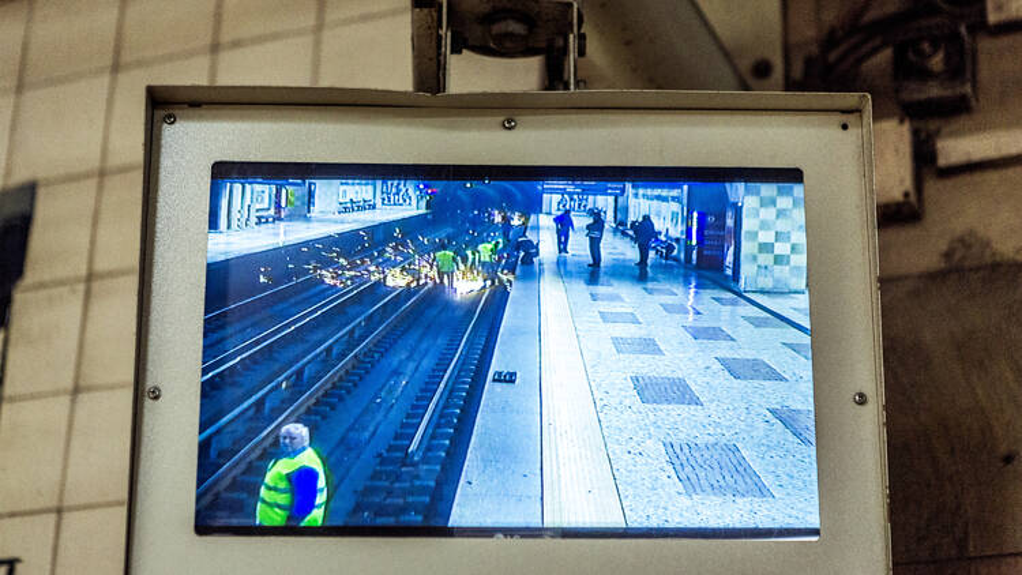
Work out how far the white wall tile at (109,333) is from the camera's viewpoint.
[1] 121.8 in [2] 35.2 in [3] 65.4 in
[2]
